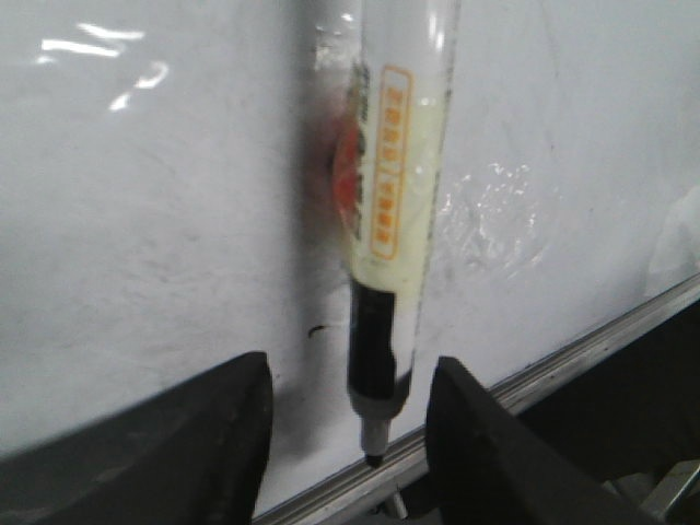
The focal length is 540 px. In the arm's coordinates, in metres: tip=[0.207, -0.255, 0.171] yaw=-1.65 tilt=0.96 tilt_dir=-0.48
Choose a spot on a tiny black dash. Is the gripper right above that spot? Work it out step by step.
Tiny black dash: pixel (317, 328)
Going straight down, the gripper lands at: (348, 394)
Gap right in the picture ≈ 0.000 m
Gap up in the picture ≈ 0.020 m
Picture right, in the arm's axes = (cos(yaw), sin(yaw)) = (cos(-1.65), sin(-1.65)) = (-0.079, -0.997)
Picture up, in the arm's axes = (-sin(yaw), cos(yaw)) = (0.997, -0.079)
Move = gap right × picture right + gap up × picture up = 0.000 × (-0.079, -0.997) + 0.020 × (0.997, -0.079) = (0.020, -0.002) m
Target = tip + move = (0.207, -0.255) + (0.020, -0.002) = (0.227, -0.257) m
Distance to move = √(0.020² + (-0.002)²) = 0.02010 m
Lined up (within 0.02 m)? 0.02010 ≥ 0.02, so no
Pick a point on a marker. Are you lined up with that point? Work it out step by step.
Marker: pixel (399, 164)
Going straight down, the gripper lands at: (348, 394)
Gap right in the picture ≈ -0.017 m (measured in the arm's xy plane; from this camera angle, the point appears right of the landing spot)
Gap up in the picture ≈ 0.027 m
Picture right, in the arm's axes = (cos(yaw), sin(yaw)) = (cos(-1.65), sin(-1.65)) = (-0.079, -0.997)
Picture up, in the arm's axes = (-sin(yaw), cos(yaw)) = (0.997, -0.079)
Move = gap right × picture right + gap up × picture up = -0.017 × (-0.079, -0.997) + 0.027 × (0.997, -0.079) = (0.028, 0.015) m
Target = tip + move = (0.207, -0.255) + (0.028, 0.015) = (0.235, -0.240) m
Distance to move = √(0.028² + 0.015²) = 0.032 m
Lined up (within 0.02 m)? 0.032 ≥ 0.02, so no
